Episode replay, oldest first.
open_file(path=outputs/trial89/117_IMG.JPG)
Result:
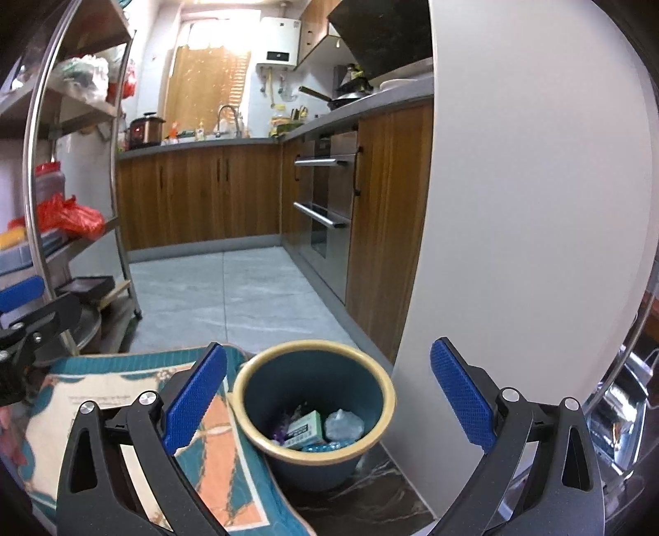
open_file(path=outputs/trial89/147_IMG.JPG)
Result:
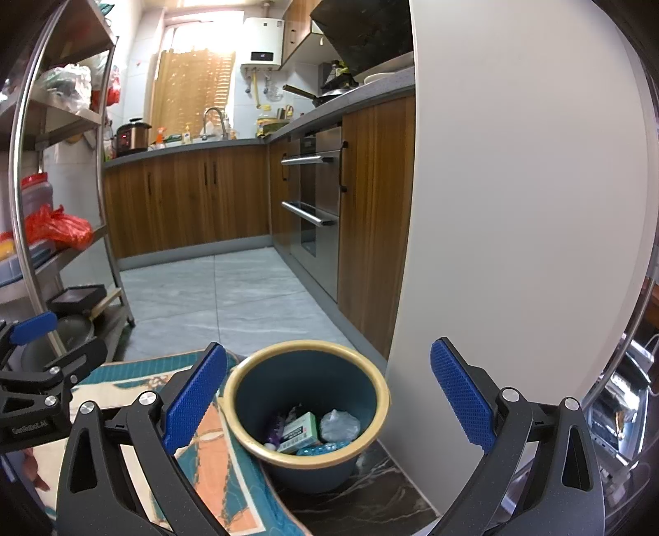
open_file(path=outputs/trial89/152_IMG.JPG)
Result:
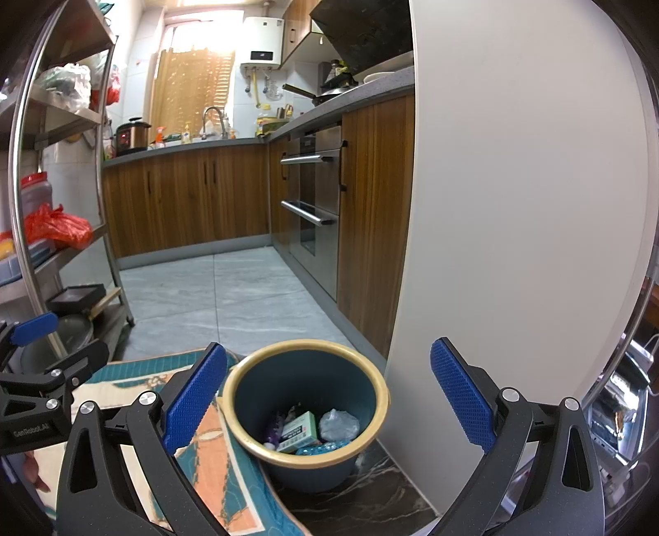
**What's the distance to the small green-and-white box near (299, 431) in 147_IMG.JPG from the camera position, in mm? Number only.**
413

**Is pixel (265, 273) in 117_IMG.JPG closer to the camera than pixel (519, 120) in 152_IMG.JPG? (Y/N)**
N

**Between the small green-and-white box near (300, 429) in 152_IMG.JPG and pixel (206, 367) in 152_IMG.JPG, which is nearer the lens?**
pixel (206, 367) in 152_IMG.JPG

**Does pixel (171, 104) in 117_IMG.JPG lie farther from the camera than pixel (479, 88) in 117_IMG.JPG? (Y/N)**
Y

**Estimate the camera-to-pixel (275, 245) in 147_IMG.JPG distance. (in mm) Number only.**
1771

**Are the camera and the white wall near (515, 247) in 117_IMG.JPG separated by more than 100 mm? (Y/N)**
Y

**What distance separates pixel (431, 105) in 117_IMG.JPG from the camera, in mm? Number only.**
398

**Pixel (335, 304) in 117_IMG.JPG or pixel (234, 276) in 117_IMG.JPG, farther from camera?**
pixel (234, 276) in 117_IMG.JPG

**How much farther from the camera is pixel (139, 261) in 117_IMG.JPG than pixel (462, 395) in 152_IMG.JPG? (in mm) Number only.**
1376

